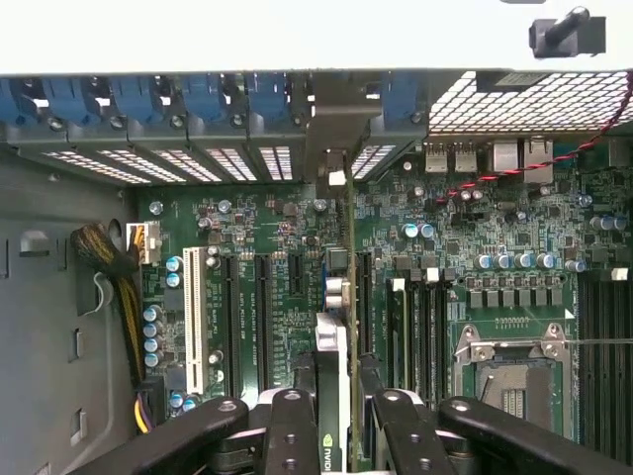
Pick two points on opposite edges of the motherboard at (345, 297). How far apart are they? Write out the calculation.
Actual size ≈ 30.5 cm
Endpoints: (143, 301), (626, 293)
Apparent size = √((626 − 143)² + (301 − 293)²) = 483 px
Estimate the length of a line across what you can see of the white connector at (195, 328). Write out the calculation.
Actual size ≈ 8.5 cm
Endpoints: (194, 247), (197, 393)
Apparent size = √((197 − 194)² + (393 − 247)²) = 146 px
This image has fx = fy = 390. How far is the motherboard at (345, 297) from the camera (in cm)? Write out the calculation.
Distance = focal length × actual size / apparent size = 390 × 30.5 / 483 = 24.6 cm
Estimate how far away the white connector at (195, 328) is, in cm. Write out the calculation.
Distance = focal length × actual size / apparent size = 390 × 8.5 / 146 = 22.7 cm
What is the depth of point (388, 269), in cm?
24.3
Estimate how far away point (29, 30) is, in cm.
9.0
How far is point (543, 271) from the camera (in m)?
0.247
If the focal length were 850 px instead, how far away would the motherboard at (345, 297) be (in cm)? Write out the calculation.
Distance = focal length × actual size / apparent size = 850 × 30.5 / 483 = 53.7 cm
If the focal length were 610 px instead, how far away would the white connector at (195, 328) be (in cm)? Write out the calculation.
Distance = focal length × actual size / apparent size = 610 × 8.5 / 146 = 35.5 cm
